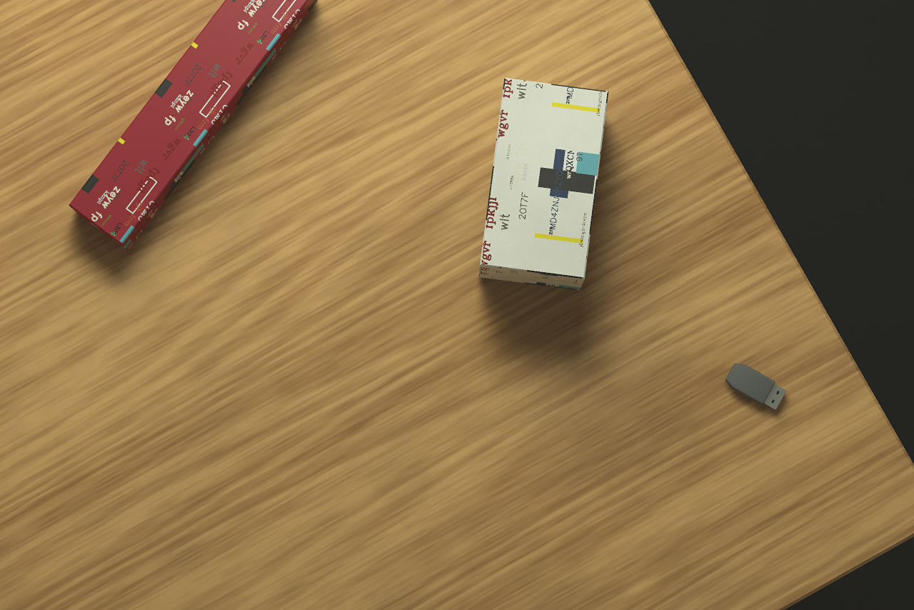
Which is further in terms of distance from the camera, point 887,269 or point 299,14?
point 887,269

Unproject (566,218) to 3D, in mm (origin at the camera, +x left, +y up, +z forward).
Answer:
(-67, 52, 1868)

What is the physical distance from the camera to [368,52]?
195.4 cm

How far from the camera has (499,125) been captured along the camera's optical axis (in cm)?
187.3

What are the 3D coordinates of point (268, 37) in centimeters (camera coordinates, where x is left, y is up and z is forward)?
(11.8, 16.7, 191.9)

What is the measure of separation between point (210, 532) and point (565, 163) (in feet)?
1.06

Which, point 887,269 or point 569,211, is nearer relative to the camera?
point 569,211

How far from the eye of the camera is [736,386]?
192.6 cm

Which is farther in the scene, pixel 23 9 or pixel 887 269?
pixel 887 269

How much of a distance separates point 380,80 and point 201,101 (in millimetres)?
118

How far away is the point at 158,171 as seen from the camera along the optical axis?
191.2cm

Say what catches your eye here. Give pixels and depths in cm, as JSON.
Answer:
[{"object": "box", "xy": [543, 183], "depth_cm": 187.0}]

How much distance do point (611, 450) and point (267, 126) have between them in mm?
299

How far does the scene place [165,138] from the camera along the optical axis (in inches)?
75.33

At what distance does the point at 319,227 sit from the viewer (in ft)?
6.38

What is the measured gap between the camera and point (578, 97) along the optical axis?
6.150ft

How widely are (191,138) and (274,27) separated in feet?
0.28

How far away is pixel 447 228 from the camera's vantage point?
76.54 inches
